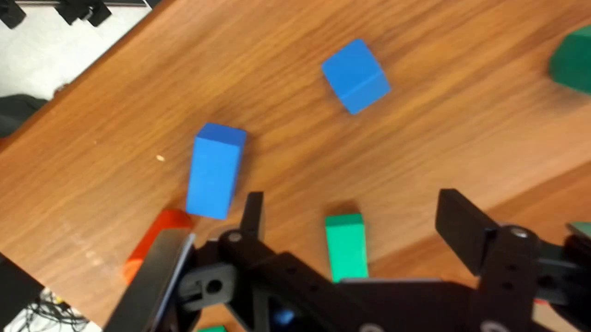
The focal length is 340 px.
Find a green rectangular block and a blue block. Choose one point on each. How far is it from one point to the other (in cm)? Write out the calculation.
Green rectangular block: at (346, 249), depth ≈ 26.6 cm
Blue block: at (213, 172), depth ≈ 22.1 cm
Gap in the image plane ≈ 11.2 cm
Depth gap = 26.6 - 22.1 = 4.5 cm
Straight-line distance = sqrt(gap in the image plane^2 + depth gap^2) = sqrt(11.2^2 + 4.5^2) = 12.1 cm
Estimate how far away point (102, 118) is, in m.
0.24
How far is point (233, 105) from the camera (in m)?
0.23
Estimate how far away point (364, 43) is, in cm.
20.6
